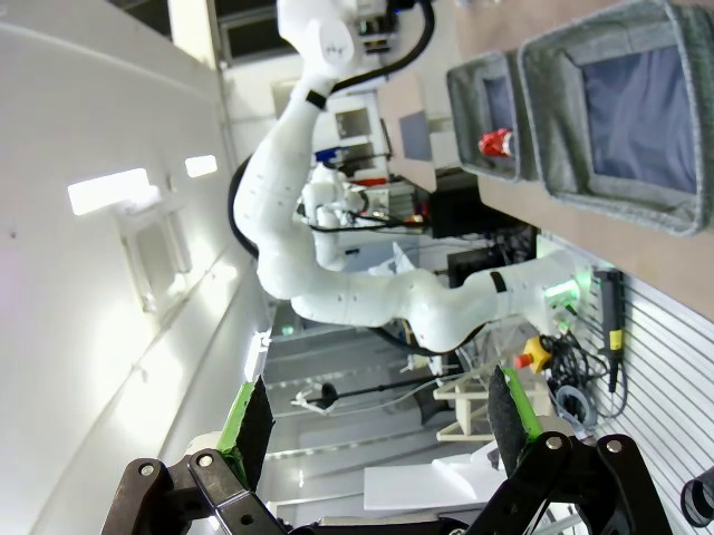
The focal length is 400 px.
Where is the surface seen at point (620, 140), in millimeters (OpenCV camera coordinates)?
(333, -171, 419)

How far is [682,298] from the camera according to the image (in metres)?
0.367

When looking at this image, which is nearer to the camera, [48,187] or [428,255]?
[48,187]

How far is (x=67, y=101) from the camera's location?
1.852 m

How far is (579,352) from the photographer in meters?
0.845

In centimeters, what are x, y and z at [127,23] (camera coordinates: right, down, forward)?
(-194.8, -215.4, 259.9)

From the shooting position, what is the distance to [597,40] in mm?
383

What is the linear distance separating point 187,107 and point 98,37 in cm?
191.4

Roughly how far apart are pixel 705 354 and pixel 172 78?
457.1 centimetres

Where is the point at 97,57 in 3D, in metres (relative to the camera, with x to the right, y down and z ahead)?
(-1.844, -1.564, 2.182)

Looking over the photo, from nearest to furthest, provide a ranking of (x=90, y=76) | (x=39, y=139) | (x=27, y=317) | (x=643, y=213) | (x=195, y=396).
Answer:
1. (x=643, y=213)
2. (x=27, y=317)
3. (x=39, y=139)
4. (x=90, y=76)
5. (x=195, y=396)

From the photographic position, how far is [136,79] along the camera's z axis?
9.221 ft

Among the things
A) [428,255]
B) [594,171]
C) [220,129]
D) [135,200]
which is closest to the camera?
[594,171]

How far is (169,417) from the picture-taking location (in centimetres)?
246.9

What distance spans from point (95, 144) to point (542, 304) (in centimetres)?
265.5

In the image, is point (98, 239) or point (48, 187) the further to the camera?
point (98, 239)

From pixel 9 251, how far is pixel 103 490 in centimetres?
124.3

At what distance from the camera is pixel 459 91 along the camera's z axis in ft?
2.634

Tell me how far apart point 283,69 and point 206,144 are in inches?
71.15

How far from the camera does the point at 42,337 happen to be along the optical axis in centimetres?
147.9

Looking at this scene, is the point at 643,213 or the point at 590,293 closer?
the point at 643,213

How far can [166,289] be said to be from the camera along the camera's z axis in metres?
2.917

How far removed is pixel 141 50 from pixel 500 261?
3.555 meters
